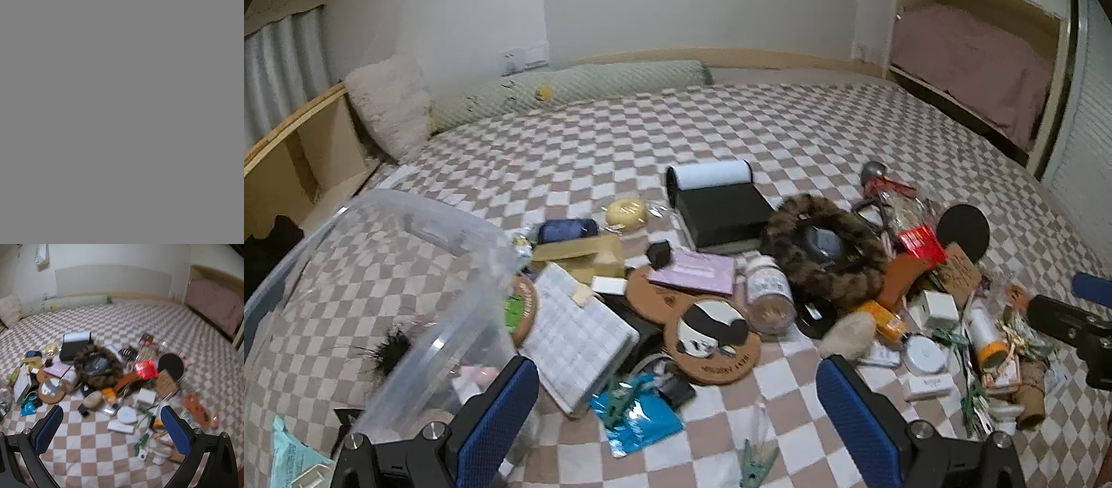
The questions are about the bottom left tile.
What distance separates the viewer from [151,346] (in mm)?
437

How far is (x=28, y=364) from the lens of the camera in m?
0.364

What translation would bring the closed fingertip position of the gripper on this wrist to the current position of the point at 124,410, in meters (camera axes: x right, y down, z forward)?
(0.018, 0.077, 0.179)

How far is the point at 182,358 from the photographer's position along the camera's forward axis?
48.1cm

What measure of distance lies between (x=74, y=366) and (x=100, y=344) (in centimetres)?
21.0

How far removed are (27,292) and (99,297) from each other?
0.766 m

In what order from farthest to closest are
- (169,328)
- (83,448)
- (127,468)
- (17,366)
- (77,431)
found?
(169,328)
(17,366)
(77,431)
(83,448)
(127,468)

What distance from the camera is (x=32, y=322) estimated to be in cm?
69.1

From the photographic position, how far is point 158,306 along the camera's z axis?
965mm

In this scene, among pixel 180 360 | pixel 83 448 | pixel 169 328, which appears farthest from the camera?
pixel 169 328

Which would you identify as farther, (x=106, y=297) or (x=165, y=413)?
(x=106, y=297)

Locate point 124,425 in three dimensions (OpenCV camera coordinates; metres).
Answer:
(0.008, 0.153, 0.271)

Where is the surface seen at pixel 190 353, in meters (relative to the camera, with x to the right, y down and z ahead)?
(0.353, -0.067, 0.525)

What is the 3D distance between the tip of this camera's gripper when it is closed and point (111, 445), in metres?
0.190

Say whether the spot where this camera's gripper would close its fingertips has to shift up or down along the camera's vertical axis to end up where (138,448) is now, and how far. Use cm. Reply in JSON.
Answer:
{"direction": "down", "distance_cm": 15.4}

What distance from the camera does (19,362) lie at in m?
0.412

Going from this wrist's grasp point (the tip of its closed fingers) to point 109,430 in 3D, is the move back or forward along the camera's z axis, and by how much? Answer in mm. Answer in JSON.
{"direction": "forward", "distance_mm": 142}

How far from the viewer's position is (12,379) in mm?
321

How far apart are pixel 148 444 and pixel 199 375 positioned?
1.176ft

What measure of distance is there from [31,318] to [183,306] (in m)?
1.593

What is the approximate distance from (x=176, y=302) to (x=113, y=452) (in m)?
1.473

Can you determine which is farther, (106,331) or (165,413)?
(106,331)

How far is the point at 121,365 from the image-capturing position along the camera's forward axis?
370 mm

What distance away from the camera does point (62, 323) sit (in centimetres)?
67.0

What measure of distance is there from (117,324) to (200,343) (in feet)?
1.763

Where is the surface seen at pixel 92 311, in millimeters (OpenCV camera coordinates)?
(-224, -436, 821)

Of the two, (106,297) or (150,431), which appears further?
(106,297)
